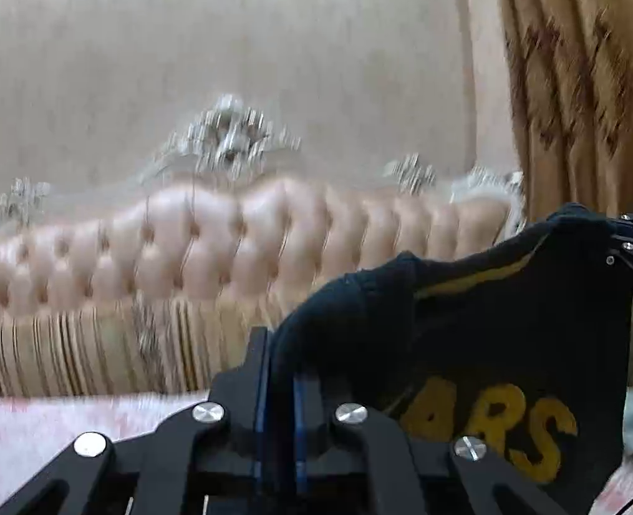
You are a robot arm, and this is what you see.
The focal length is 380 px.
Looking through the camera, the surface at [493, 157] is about 144 centimetres away.
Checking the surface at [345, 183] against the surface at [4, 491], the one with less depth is the surface at [4, 491].
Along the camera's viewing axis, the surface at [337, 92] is 126 centimetres out.
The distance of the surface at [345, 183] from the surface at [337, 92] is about 33 centimetres.
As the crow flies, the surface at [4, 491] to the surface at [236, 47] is 130 centimetres.
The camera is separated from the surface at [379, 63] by 128 centimetres.
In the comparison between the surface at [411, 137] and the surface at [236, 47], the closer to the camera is the surface at [236, 47].
